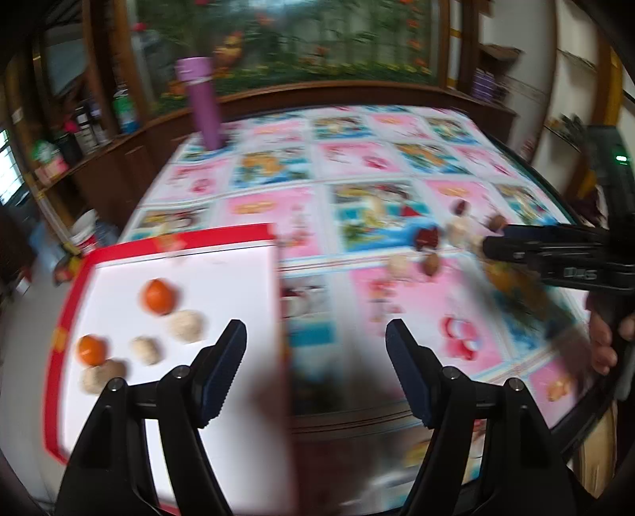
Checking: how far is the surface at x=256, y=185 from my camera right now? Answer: 33.1cm
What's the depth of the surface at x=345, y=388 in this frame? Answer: 15.6cm
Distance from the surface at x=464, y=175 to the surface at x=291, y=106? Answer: 103.0cm
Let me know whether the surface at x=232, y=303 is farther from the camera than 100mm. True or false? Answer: true
